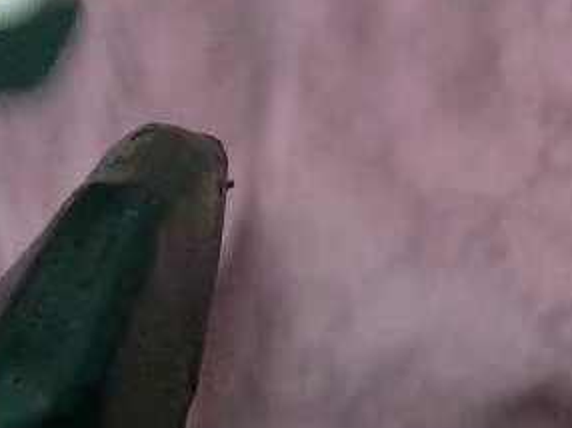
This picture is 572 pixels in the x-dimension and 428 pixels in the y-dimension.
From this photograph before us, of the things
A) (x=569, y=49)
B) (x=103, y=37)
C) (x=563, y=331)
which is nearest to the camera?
(x=563, y=331)

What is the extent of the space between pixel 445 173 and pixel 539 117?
0.02 m

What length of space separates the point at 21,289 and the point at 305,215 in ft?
0.17

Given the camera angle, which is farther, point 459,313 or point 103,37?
point 103,37

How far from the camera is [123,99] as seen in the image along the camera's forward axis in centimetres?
14.6

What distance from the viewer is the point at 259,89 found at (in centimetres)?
14.0

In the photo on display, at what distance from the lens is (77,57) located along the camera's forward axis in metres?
0.16

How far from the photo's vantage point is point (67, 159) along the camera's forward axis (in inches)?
5.49

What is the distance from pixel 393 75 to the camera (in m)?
0.14

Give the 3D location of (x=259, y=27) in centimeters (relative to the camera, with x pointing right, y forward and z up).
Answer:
(-0.5, 15.4, 3.6)

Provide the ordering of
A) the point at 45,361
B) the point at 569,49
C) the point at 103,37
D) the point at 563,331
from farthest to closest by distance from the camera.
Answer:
the point at 103,37 → the point at 569,49 → the point at 563,331 → the point at 45,361

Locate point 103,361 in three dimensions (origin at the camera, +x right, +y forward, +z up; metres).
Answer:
(-0.013, 0.063, -0.010)

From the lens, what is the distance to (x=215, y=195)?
96mm

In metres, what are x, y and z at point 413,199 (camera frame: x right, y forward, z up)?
(0.018, 0.112, 0.002)

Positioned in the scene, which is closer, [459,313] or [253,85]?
[459,313]

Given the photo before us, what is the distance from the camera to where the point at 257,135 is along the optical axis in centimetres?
13.1

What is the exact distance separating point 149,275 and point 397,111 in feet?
0.23

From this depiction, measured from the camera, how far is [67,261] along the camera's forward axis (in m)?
0.07

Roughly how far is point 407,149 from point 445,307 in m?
0.03

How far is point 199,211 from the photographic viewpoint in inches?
3.42

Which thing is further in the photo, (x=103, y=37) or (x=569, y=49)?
(x=103, y=37)

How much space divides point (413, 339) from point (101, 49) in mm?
91
